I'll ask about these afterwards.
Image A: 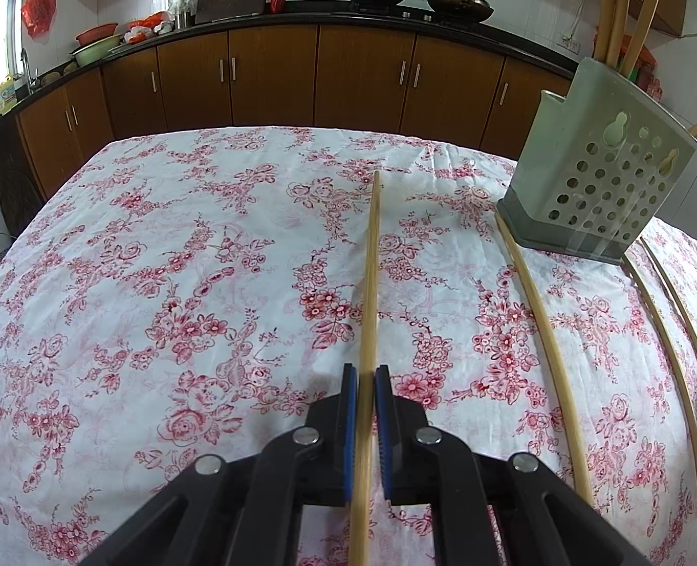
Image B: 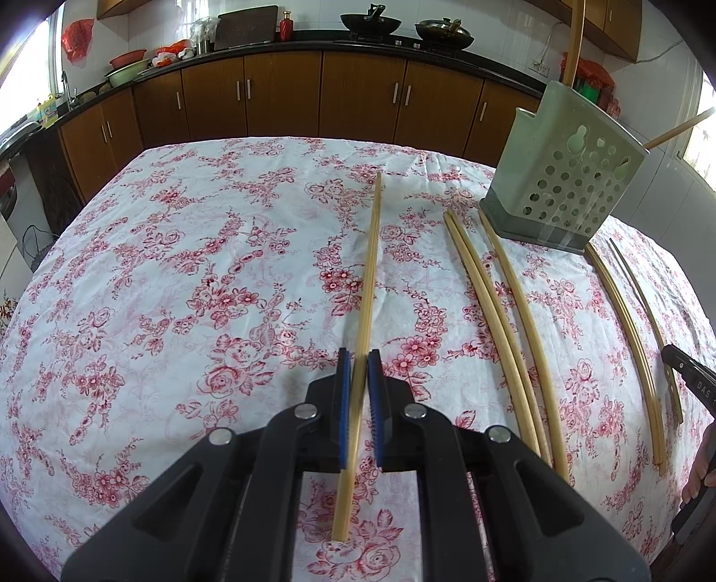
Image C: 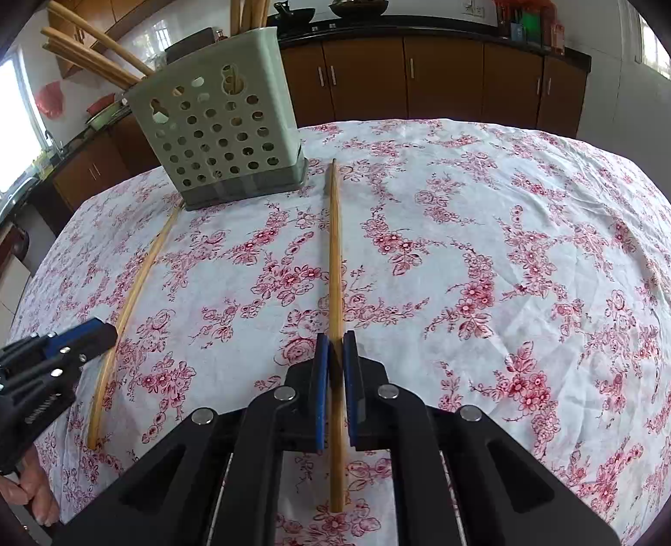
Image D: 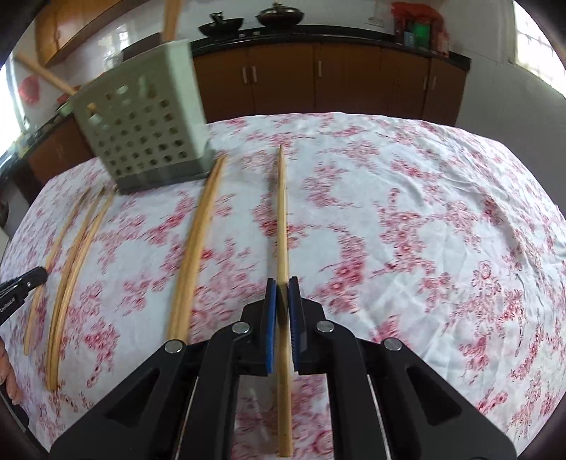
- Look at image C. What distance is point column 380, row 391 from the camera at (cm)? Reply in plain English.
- Point column 380, row 391 sits about 7.8 cm away.
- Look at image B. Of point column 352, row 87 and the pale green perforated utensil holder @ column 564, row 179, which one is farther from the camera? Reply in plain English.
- Point column 352, row 87 is the farther one.
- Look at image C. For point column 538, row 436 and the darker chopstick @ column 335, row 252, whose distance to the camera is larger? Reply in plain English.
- Probably the darker chopstick @ column 335, row 252.
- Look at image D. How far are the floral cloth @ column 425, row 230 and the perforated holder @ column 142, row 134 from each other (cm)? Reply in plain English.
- Around 26.6 cm, point to point.
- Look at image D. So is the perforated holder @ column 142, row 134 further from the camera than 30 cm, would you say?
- No.
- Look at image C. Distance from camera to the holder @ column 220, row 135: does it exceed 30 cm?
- No.
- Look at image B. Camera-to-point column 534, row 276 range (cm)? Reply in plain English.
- Estimated at 18.5 cm.
